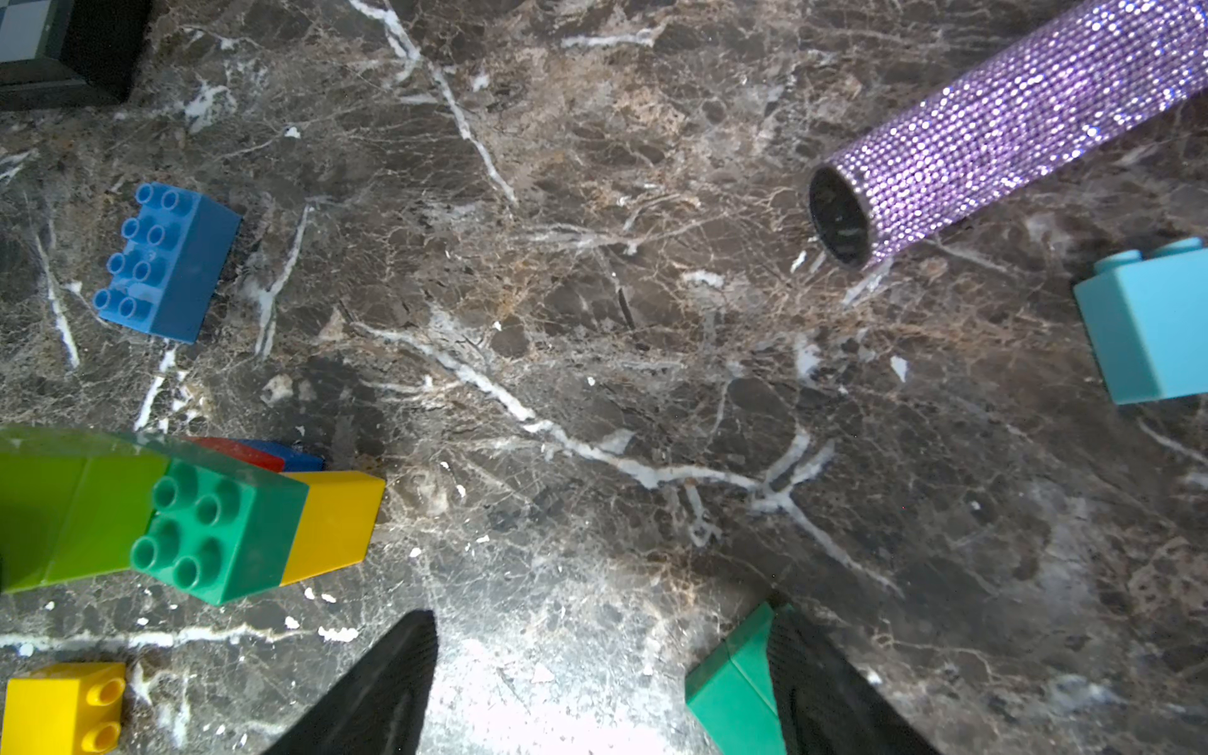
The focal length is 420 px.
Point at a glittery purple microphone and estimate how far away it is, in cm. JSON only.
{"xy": [937, 179], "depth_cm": 12.4}
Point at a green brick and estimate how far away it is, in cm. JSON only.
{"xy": [216, 543], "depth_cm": 12.0}
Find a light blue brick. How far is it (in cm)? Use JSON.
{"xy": [165, 268], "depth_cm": 19.2}
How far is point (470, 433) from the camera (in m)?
0.174
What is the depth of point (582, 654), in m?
0.155
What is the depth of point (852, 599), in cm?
14.2
